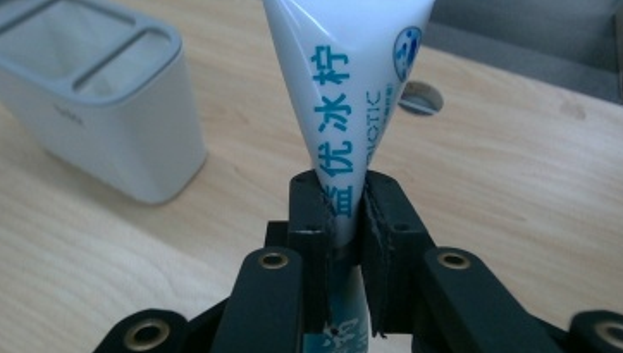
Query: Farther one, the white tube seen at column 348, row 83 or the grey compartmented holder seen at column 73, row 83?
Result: the grey compartmented holder
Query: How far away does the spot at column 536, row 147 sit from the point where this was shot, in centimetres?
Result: about 34 centimetres
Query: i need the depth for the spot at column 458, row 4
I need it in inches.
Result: about 62 inches
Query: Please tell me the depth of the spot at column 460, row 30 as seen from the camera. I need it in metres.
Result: about 1.47 metres
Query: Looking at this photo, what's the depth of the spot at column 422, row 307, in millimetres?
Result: about 75 millimetres
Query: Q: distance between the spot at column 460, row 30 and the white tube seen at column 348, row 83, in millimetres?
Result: about 1606 millimetres
